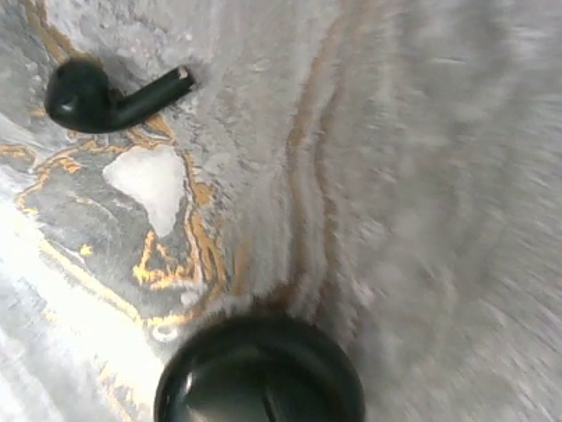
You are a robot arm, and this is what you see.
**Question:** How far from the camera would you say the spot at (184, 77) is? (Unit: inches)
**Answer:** 4.8 inches

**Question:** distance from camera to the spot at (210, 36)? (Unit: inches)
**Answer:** 5.0 inches

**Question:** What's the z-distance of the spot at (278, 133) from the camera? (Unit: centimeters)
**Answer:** 12.7 centimeters

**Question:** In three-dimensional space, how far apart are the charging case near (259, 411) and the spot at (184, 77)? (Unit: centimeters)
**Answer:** 7.5 centimeters

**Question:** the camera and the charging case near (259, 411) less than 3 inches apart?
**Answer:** no

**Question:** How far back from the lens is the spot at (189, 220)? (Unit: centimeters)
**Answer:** 13.2 centimeters

